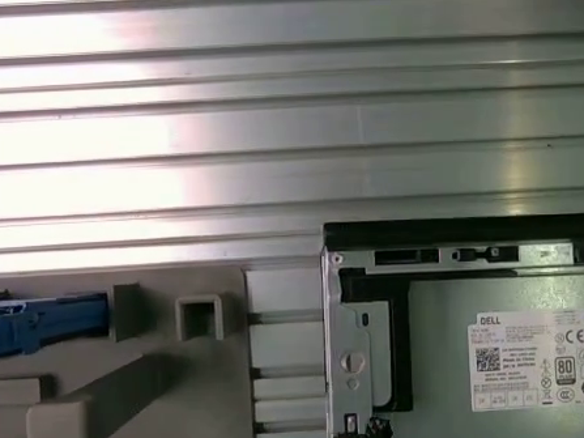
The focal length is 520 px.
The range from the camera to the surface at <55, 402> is 237 mm.
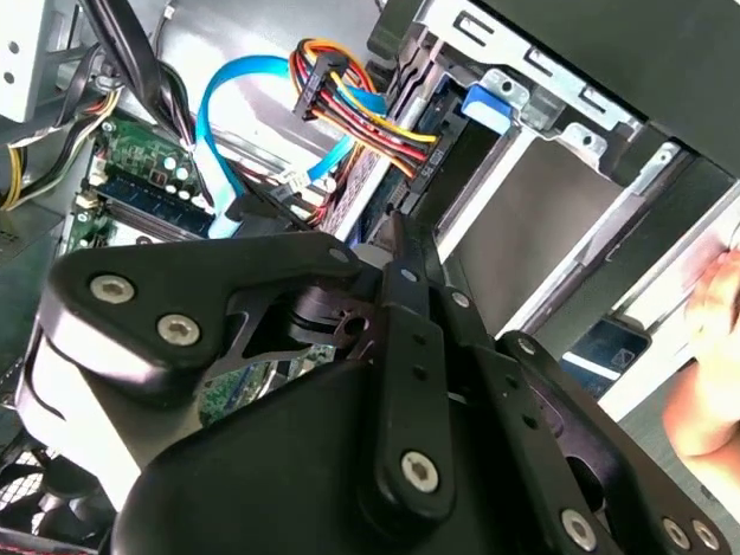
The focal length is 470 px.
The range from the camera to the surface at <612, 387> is 436 mm.
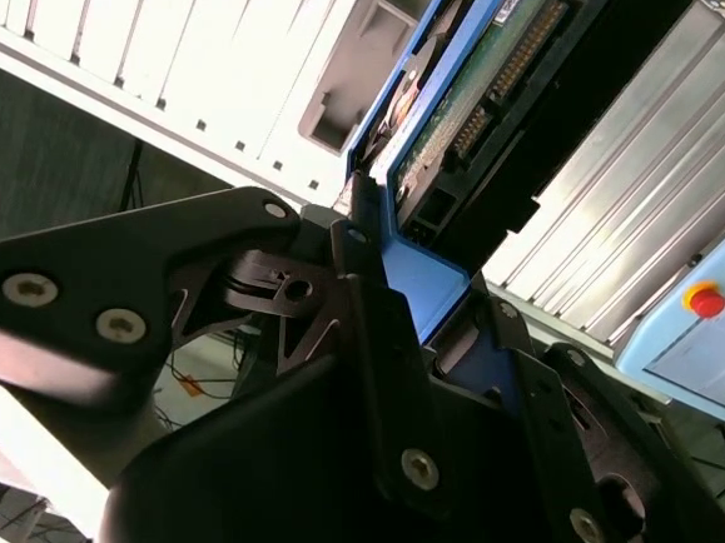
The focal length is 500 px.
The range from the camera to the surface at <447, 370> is 127 mm.
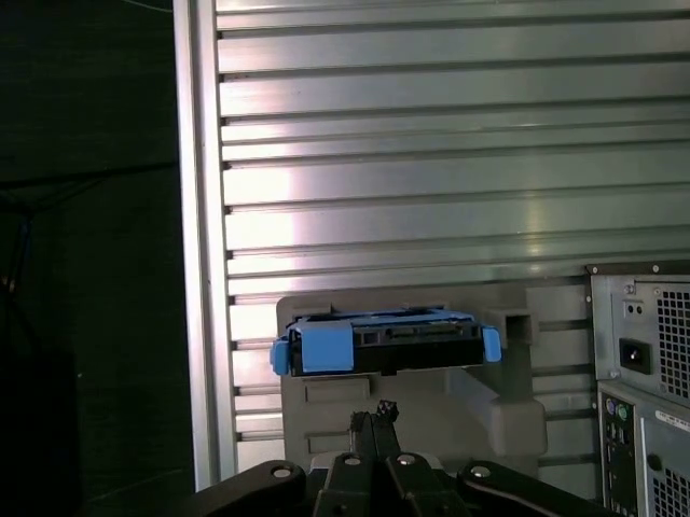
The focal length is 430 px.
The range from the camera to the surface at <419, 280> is 372 mm.
